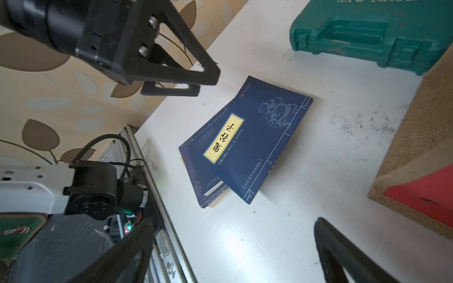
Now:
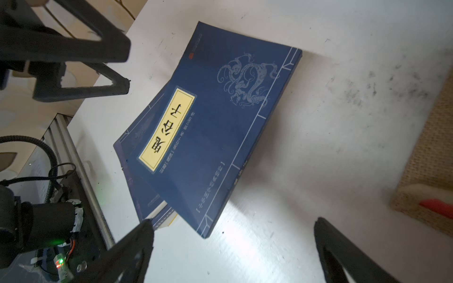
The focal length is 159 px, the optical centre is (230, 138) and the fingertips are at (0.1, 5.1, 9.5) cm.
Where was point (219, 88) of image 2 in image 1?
[260, 116]
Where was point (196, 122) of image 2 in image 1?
[244, 135]
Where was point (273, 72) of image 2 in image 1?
[295, 109]
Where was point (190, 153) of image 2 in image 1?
[240, 153]
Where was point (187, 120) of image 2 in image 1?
[238, 133]
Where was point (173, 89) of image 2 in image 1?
[229, 114]
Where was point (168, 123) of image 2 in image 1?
[224, 134]
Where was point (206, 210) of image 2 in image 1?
[249, 187]
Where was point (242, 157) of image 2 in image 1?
[274, 157]
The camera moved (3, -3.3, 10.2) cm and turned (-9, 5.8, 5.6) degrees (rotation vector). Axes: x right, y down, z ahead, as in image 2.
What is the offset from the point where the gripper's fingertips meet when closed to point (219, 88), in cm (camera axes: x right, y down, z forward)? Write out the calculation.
Match in image 1: (260, 116)
Lens distortion: small
Corrected for the turn = (260, 116) rotated by (9, -5.8, -5.6) degrees = (241, 88)
Parallax in x = 241 - 219 = 22 px
Pixels from centre = 241 - 230 = 11 px
Depth = (focal length * move right - pixels from centre * move ahead) / parallax = (159 * 3 - 11 * 10.2) / 22 = (477 - 112.2) / 22 = 364.8 / 22 = 16.6 cm
Right of the camera ≈ -1.1 cm
Down from the camera ≈ -4.9 cm
Offset = (right, down, depth) - fingertips = (-1.1, -4.9, 16.6) - (0.1, 5.1, 9.5) = (-1.2, -10.0, 7.1) cm
Would the fingertips close on that exact spot? no
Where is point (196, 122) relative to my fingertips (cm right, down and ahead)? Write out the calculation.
Match in image 1: (244, 135)
Lens distortion: small
Corrected for the turn = (244, 135) rotated by (9, -5.8, -5.6) degrees = (226, 109)
Parallax in x = 226 - 196 = 30 px
Pixels from centre = 226 - 230 = -4 px
Depth = (focal length * move right - pixels from centre * move ahead) / parallax = (159 * 3 - (-4) * 10.2) / 30 = (477 - (-40.8)) / 30 = 517.8 / 30 = 17.3 cm
Right of the camera = (x - centre x) * depth / focal length = (196 - 230) * 17.3 / 159 = -3.7 cm
Down from the camera = (y - centre y) * depth / focal length = (122 - 138) * 17.3 / 159 = -1.7 cm
Offset = (right, down, depth) - fingertips = (-3.7, -1.7, 17.3) - (0.1, 5.1, 9.5) = (-3.8, -6.8, 7.8) cm
Would the fingertips close on that exact spot? no
